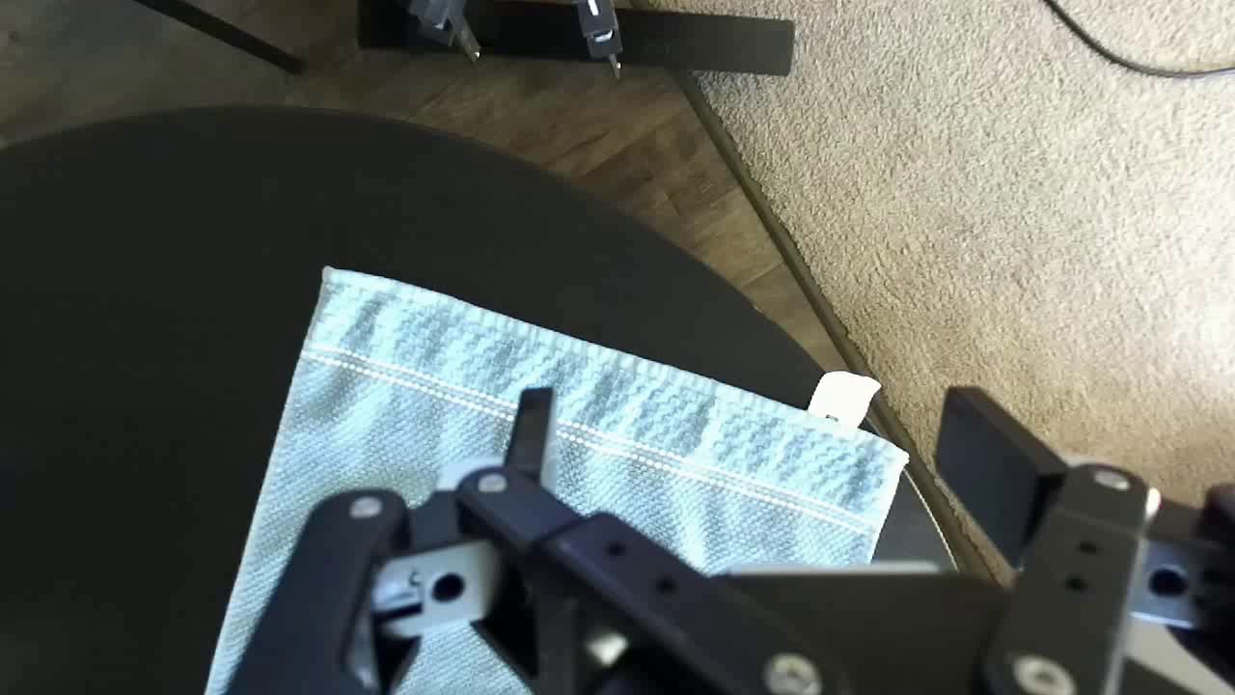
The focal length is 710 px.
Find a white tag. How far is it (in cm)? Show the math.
Pixel: (842, 398)
Opposite edges: (817, 386), (868, 408)
Size in pixels = √((868 - 817)² + (408 - 386)²) = 56 px
True size ≈ 3.8 cm
Distance from the camera = focal length × true size / size in pixels = 710 × 3.8 / 56 = 48.2 cm
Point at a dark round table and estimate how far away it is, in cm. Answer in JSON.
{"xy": [194, 289], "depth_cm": 46.5}
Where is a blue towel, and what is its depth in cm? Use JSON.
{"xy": [387, 414], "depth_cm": 47.2}
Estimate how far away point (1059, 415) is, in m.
1.196
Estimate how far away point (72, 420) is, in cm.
48.4
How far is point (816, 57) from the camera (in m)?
1.134
